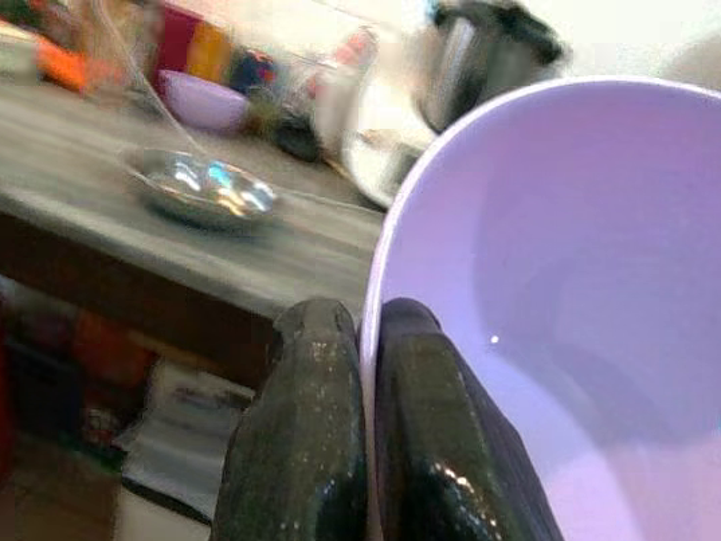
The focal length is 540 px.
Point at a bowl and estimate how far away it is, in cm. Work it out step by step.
Pixel: (203, 104)
Opposite edges: (162, 91), (244, 118)
Apparent span = √((244 − 162)² + (118 − 91)²) = 86 px
Actual span ≈ 13.7 cm
Distance from the camera = focal length × actual span / apparent span = 540 × 13.7 / 86 = 86.0 cm
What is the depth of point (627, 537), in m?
0.131
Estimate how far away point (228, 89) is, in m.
0.991
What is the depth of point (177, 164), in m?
0.561
